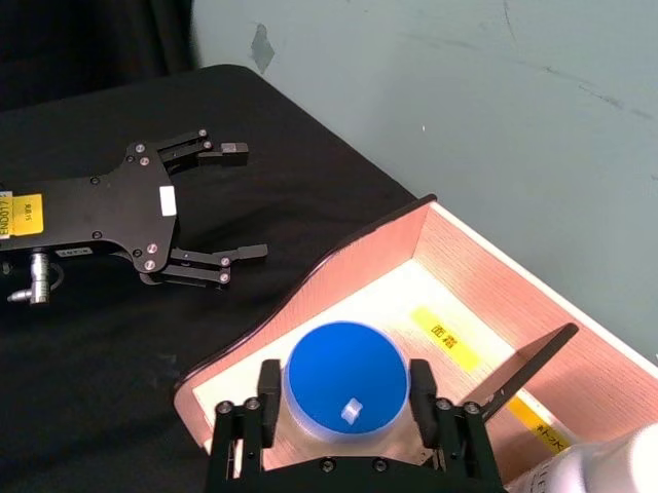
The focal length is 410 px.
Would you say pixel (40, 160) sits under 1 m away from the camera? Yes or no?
Yes
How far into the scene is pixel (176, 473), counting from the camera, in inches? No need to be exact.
Approximately 10 in
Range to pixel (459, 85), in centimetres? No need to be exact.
Approximately 37 cm
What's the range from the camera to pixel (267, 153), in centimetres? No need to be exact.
Approximately 52 cm
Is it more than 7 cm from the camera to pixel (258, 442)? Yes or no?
Yes
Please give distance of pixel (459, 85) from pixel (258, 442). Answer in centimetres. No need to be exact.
Approximately 36 cm
